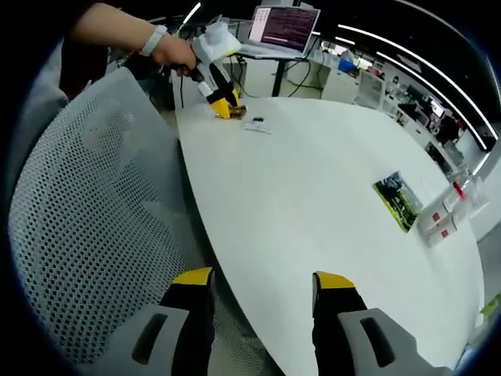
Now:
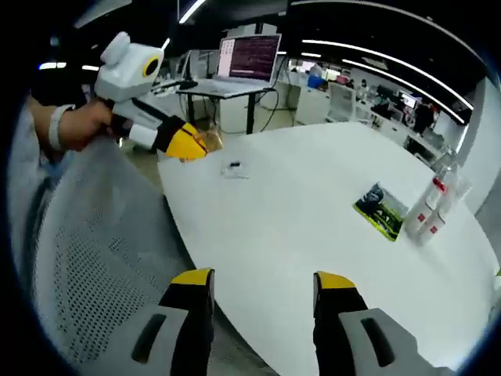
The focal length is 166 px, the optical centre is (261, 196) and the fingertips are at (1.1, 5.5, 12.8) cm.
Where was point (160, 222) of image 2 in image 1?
[171, 168]
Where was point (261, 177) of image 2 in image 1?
[285, 136]
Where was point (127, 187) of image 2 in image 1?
[141, 125]
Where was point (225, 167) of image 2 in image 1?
[248, 121]
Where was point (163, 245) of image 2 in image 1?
[171, 195]
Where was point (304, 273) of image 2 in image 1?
[312, 254]
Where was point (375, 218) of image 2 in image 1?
[392, 204]
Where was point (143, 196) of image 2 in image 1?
[157, 138]
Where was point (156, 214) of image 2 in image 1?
[168, 159]
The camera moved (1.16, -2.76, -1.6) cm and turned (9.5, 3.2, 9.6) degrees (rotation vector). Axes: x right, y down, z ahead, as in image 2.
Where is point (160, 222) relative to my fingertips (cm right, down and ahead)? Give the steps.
In image 1: (171, 168)
Lens distortion: too large to triangulate
Estimated depth ~ 22.5 cm
Right of the camera ~ -15.8 cm
Down from the camera ~ 4.1 cm
From the fingertips = (right, down, depth) - fingertips = (-15.8, 4.1, 22.5) - (1.1, 5.5, 12.8) = (-16.9, -1.4, 9.7) cm
If I closed now, would that point be between the fingertips? no
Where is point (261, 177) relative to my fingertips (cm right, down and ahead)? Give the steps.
In image 1: (285, 136)
Lens distortion: too large to triangulate
Estimated depth ~ 33.6 cm
Right of the camera = (x - centre x) * depth / focal length = (261 - 261) * 33.6 / 166 = 0.0 cm
Down from the camera = (y - centre y) * depth / focal length = (177 - 196) * 33.6 / 166 = -3.8 cm
From the fingertips = (right, down, depth) - fingertips = (0.0, -3.8, 33.6) - (1.1, 5.5, 12.8) = (-1.1, -9.3, 20.8) cm
If I closed now, would that point be between the fingertips? no
